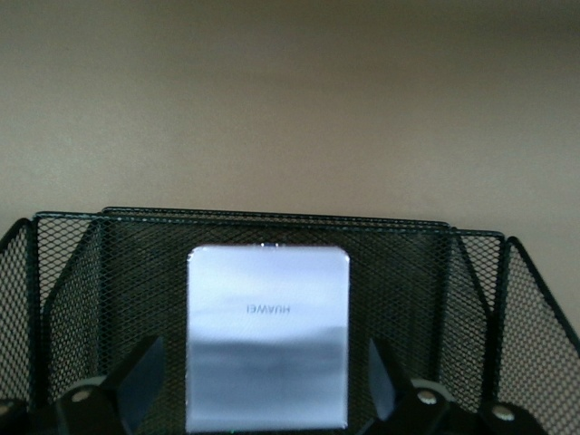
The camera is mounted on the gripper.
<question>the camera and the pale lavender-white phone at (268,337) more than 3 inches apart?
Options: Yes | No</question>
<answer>Yes</answer>
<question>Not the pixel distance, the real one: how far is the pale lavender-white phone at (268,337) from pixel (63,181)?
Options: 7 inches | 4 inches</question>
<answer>7 inches</answer>
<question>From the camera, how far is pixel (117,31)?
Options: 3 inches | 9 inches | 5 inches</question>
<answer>9 inches</answer>
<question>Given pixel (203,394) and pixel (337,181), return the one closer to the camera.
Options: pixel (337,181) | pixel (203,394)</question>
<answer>pixel (203,394)</answer>
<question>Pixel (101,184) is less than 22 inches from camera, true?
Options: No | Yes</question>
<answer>Yes</answer>
